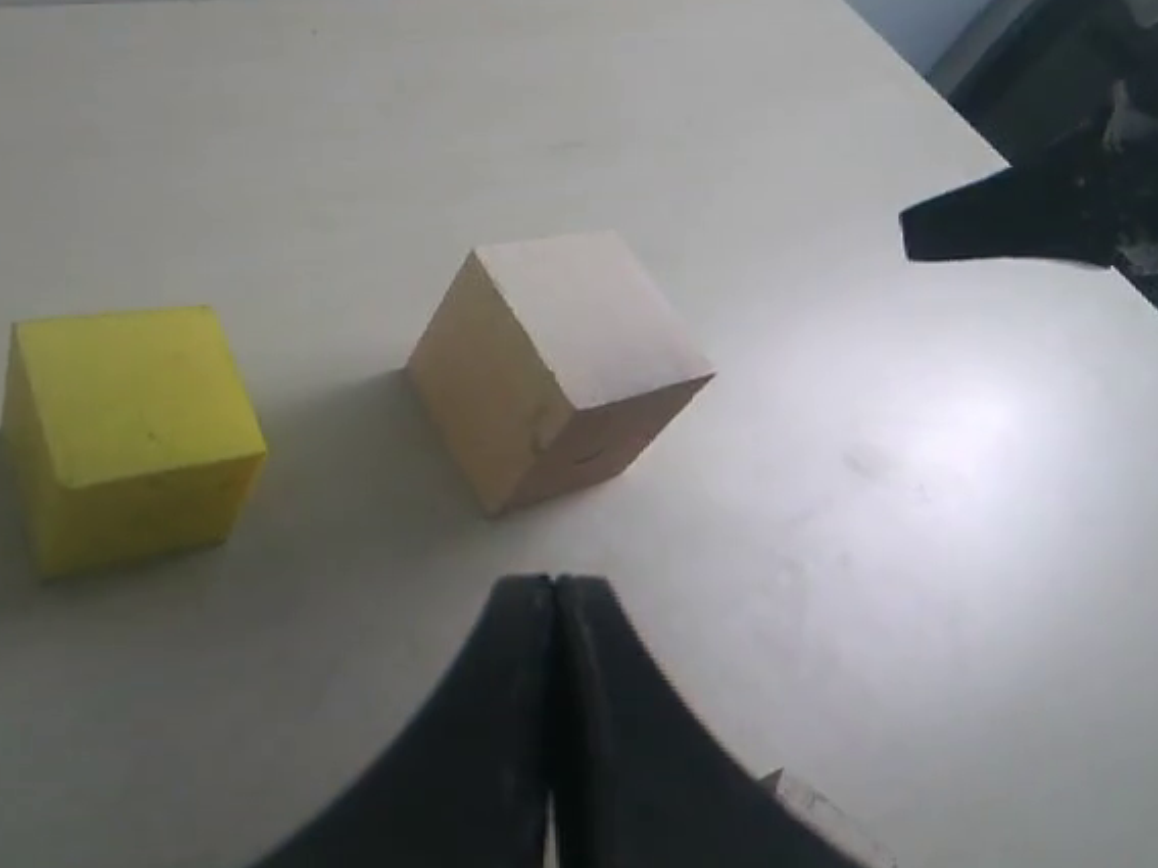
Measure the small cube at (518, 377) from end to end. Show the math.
Real span: about 10.9 cm
Edge pixels: (437, 427), (659, 293)
Span in pixels = sqrt((659 - 437)^2 + (427 - 293)^2) = 259 px
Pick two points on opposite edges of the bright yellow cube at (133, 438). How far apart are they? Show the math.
Real span: about 8.1 cm
Edge pixels: (108, 315), (157, 555)
Span in pixels = sqrt((157 - 108)^2 + (555 - 315)^2) = 245 px
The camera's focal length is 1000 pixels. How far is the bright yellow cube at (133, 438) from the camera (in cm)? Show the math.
Distance from the camera = focal length * real span / span in pixels = 1000 * 8.1 / 245 = 33.1 cm
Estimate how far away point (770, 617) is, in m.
0.451
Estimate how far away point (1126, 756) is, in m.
0.499
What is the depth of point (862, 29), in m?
0.931
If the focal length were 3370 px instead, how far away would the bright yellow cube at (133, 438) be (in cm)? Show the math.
Distance from the camera = focal length * real span / span in pixels = 3370 * 8.1 / 245 = 111.4 cm
